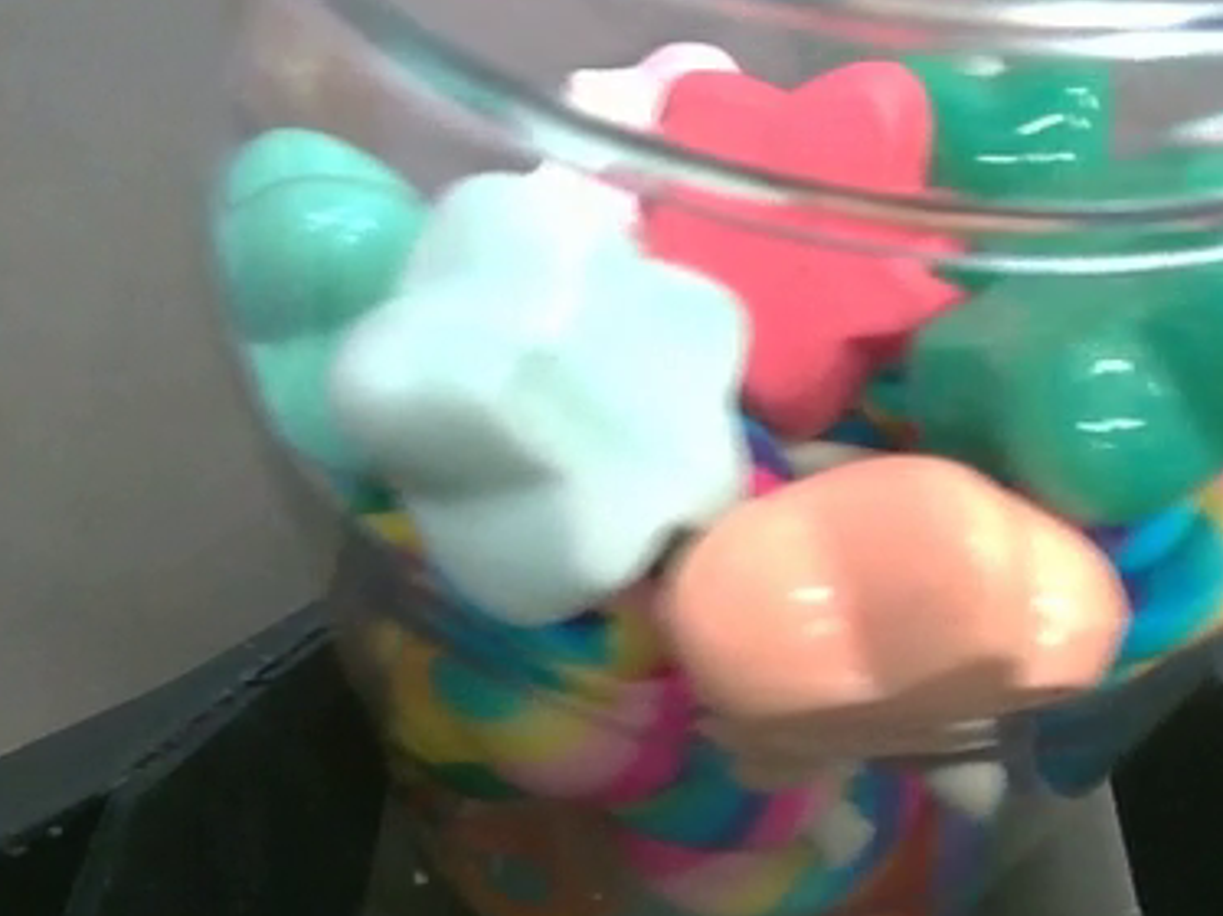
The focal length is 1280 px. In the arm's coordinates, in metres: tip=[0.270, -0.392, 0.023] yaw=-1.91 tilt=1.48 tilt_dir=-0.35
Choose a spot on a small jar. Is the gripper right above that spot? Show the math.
Small jar: pixel (851, 171)
Going straight down, the gripper lands at: (741, 614)
Error right in the image: about 0.004 m
Error up in the image: about -0.001 m
Image right, in the arm's axes = (cos(yaw), sin(yaw)) = (cos(-1.91), sin(-1.91)) = (-0.333, -0.943)
Image up, in the arm's axes = (-sin(yaw), cos(yaw)) = (0.943, -0.333)
Move = error right * image right + error up * image up = 0.004 * (-0.333, -0.943) + (-0.001) * (0.943, -0.333) = (-0.002, -0.003) m
New position = tip + move = (0.270, -0.392) + (-0.002, -0.003) = (0.268, -0.395) m
Distance to move = sqrt((-0.002)^2 + (-0.003)^2) = 0.004 m
Lined up (within 0.02 m)? 0.004 < 0.02, so yes
